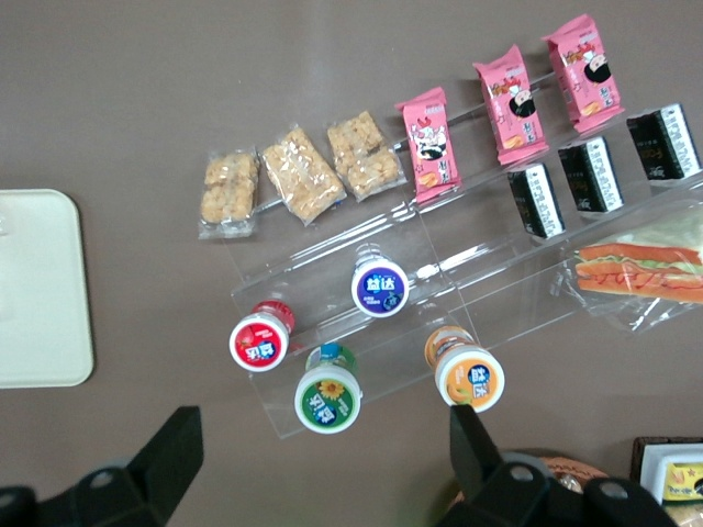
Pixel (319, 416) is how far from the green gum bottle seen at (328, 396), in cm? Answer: approximately 2.0 cm
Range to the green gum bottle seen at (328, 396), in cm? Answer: approximately 34.7 cm
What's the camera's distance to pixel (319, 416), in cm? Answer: approximately 35.0 cm
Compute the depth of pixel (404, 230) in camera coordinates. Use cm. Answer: approximately 56.1 cm
